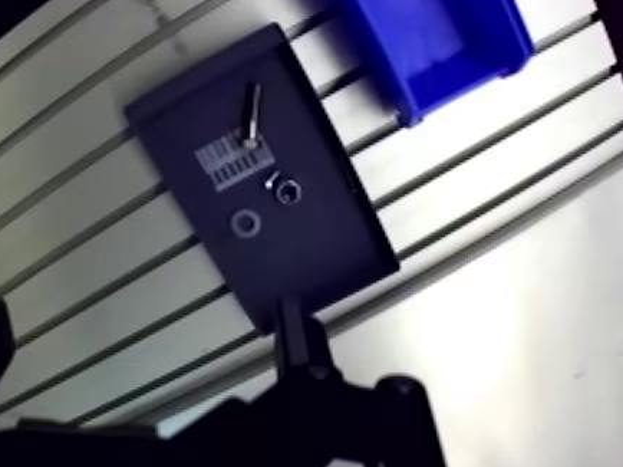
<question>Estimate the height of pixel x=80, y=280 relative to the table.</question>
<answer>0.0 centimeters</answer>
